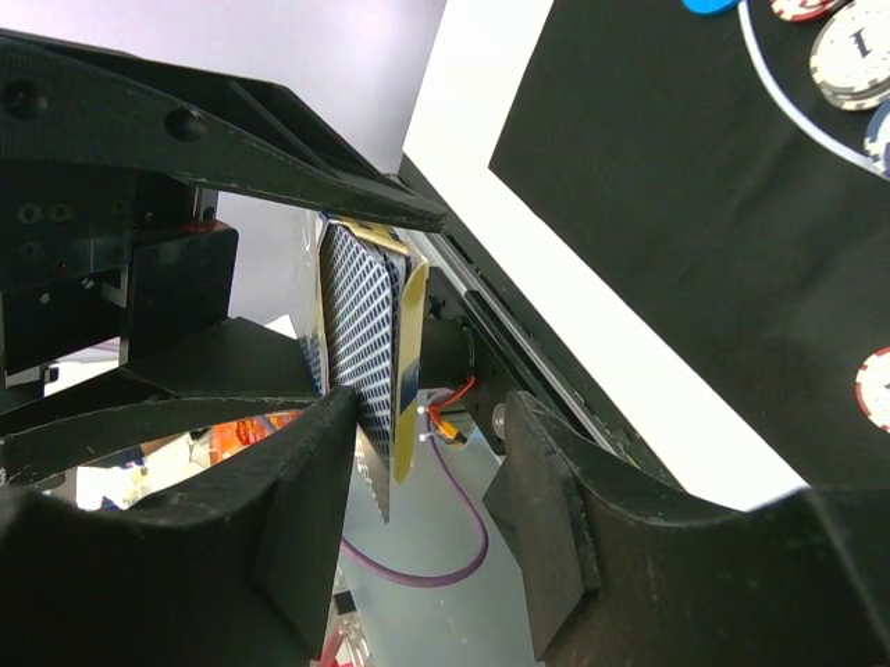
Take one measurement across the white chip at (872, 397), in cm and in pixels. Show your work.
True span ≈ 2.9 cm
Endpoints: (872, 355), (872, 421)
Span in pixels = 421 − 355 = 66 px
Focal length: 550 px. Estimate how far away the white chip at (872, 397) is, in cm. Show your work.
Distance from the camera = focal length × true span / span in pixels = 550 × 2.9 / 66 = 24.2 cm
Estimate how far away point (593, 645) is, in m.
0.075
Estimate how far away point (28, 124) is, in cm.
11.4
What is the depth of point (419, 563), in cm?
58.8
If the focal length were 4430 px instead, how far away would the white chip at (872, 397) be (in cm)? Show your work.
Distance from the camera = focal length × true span / span in pixels = 4430 × 2.9 / 66 = 194.7 cm
